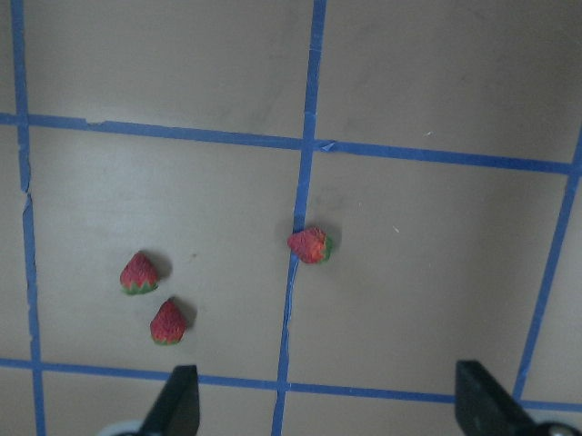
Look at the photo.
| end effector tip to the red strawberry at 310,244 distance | 202 millimeters |
